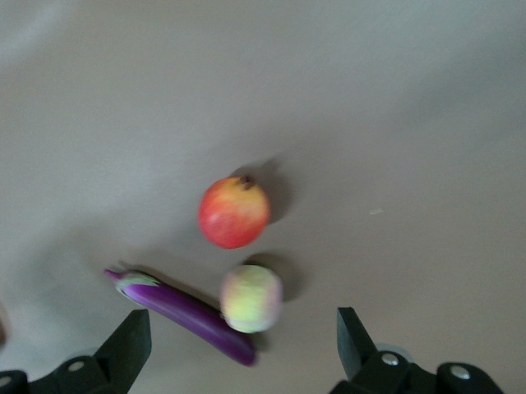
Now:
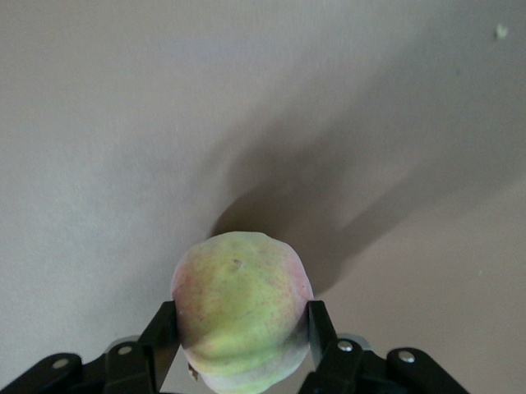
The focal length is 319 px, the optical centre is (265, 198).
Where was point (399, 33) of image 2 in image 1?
[335, 201]
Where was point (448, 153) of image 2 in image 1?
[348, 251]
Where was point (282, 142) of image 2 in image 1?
[280, 227]
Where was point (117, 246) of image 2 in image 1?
[197, 248]
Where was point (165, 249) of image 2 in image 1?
[218, 255]
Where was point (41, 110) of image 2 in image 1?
[185, 187]
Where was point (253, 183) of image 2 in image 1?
[264, 239]
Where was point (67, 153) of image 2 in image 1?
[190, 206]
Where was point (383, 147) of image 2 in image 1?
[321, 240]
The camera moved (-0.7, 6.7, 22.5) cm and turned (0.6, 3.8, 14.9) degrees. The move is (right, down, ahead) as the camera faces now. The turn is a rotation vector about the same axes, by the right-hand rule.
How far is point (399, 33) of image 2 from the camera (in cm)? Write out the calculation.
Match in image 1: (335, 201)
Lens distortion: small
With the camera's turn undone = (335, 201) rotated by (-0.6, -3.8, -14.9) degrees = (312, 189)
Disparity in y = 189 - 33 = 156 px
Pixels from centre = 189 - 198 = -9 px
Depth = (focal length * move down - pixels from centre * move ahead) / disparity = (319 * 6.7 - (-9) * 22.5) / 156 = (2137.3 - (-202.5)) / 156 = 2339.8 / 156 = 15.0 cm
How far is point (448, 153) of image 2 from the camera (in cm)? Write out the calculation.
Match in image 1: (348, 251)
Lens distortion: small
With the camera's turn undone = (348, 251) rotated by (-0.6, -3.8, -14.9) degrees = (337, 233)
Disparity in x = 337 - 448 = -111 px
Pixels from centre = 337 - 265 = 72 px
Depth = (focal length * move right - pixels from centre * move ahead) / disparity = (319 * (-0.7) - 72 * 22.5) / (-111) = (-223.3 - 1620) / (-111) = -1843.3 / (-111) = 16.6 cm
